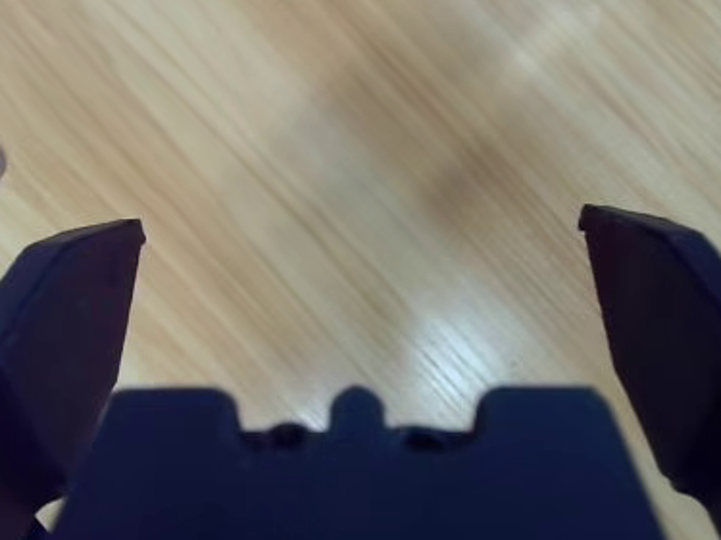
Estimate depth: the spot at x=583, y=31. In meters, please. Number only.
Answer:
0.274
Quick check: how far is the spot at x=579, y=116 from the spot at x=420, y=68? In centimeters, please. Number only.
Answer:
8.0
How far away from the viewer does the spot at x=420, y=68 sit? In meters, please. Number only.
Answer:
0.277
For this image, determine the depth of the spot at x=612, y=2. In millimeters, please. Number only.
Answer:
273
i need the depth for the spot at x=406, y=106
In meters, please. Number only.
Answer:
0.278
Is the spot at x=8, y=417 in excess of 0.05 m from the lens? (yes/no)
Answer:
yes
